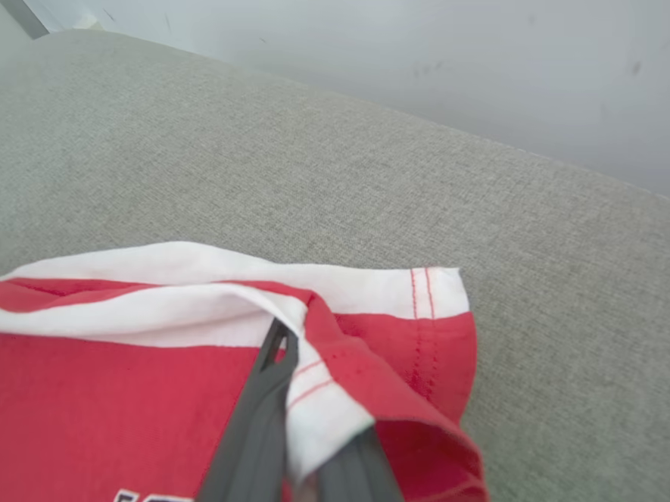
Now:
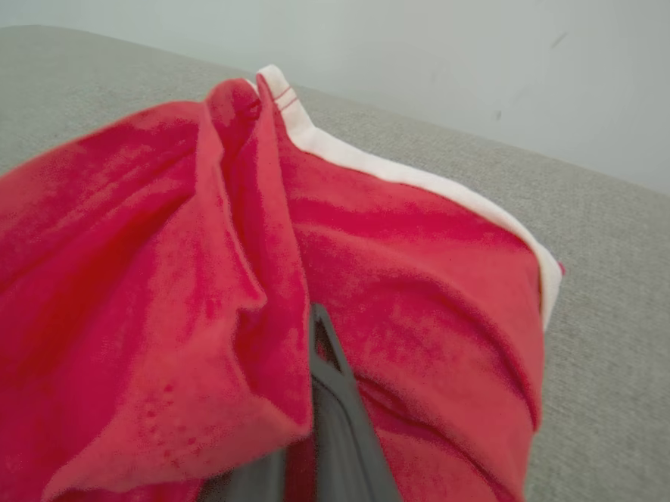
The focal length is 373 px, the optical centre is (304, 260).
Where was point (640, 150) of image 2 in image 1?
out of view
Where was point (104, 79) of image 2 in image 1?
[71, 137]
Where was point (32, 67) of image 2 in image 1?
[19, 119]
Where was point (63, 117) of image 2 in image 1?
[14, 212]
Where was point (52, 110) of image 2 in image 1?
[10, 199]
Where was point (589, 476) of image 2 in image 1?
out of view
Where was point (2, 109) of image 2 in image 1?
out of view
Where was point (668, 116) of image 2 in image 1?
out of view
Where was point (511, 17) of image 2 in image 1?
out of view
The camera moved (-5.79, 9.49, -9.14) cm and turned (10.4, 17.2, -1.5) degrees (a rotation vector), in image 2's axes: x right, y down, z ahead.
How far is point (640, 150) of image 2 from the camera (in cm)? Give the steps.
Match in image 1: out of view, so can't triangulate
Depth by eye ~ 39.3 cm
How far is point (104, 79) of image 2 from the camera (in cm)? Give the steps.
Match in image 1: (71, 137)
Lens distortion: small
Corrected for the turn = (71, 137) rotated by (-10.4, -17.2, 1.5) degrees = (-104, 176)
Shift in x = -104 - 104 = -208 px
Pixels from centre = -104 - 304 = -408 px
Depth = (focal length * move right - pixels from centre * move ahead) / shift = (373 * (-5.79) - (-408) * (-9.14)) / (-208) = (-2159.67 - 3729.12) / (-208) = -5888.79 / (-208) = 28.3 cm
